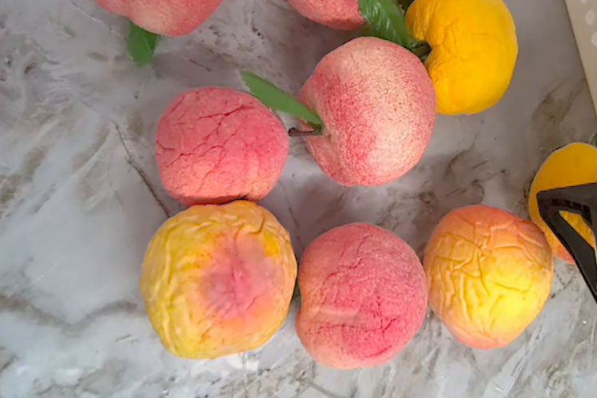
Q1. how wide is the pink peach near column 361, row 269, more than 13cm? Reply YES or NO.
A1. NO

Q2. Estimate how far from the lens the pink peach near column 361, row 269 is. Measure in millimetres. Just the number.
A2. 248

